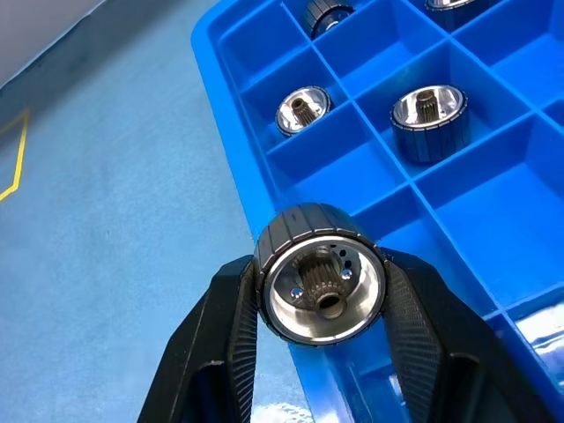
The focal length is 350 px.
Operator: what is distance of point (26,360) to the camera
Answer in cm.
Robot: I'd say 27.8 cm.
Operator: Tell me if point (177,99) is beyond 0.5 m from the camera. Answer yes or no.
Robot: no
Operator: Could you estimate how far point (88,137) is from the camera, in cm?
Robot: Point (88,137) sits about 36.4 cm away.
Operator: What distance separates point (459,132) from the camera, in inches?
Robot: 6.3 in or so.
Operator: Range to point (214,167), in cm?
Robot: Maybe 26.9 cm.
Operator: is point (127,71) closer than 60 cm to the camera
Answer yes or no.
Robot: yes
